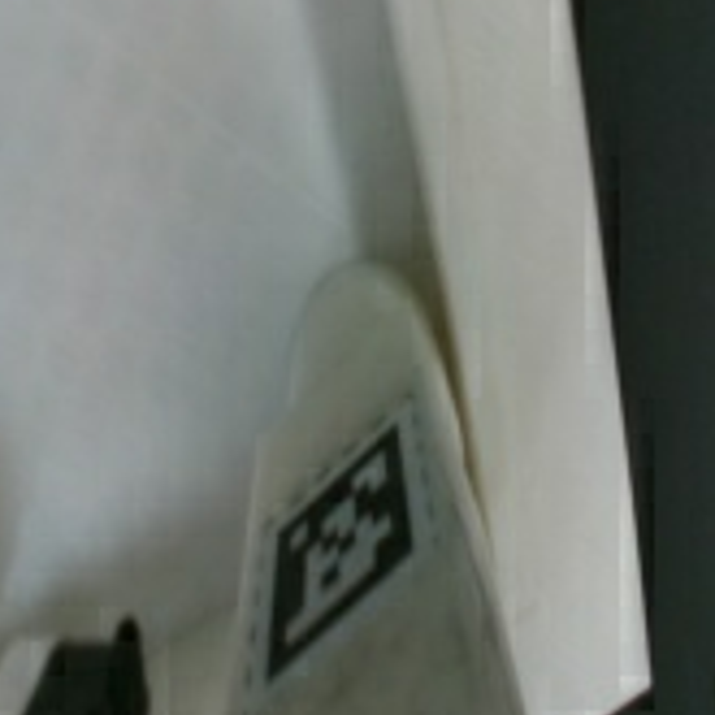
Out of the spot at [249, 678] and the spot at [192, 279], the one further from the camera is the spot at [192, 279].
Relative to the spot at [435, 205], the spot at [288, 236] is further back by 2.6 cm.
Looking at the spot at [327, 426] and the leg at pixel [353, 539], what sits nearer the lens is the leg at pixel [353, 539].
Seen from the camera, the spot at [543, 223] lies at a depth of 11.8 cm.
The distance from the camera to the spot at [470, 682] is 6.6 cm.
